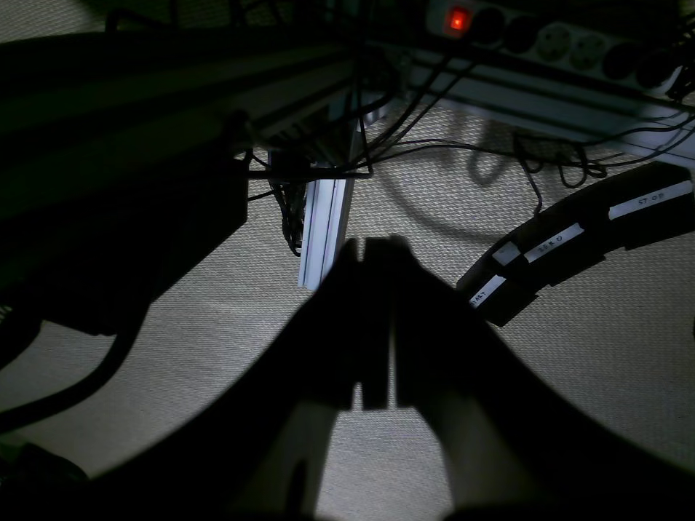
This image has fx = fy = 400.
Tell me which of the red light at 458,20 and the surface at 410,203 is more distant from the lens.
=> The surface at 410,203.
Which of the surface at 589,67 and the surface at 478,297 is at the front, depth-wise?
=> The surface at 589,67.
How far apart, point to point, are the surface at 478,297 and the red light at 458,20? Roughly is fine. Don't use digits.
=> Forty-seven centimetres.
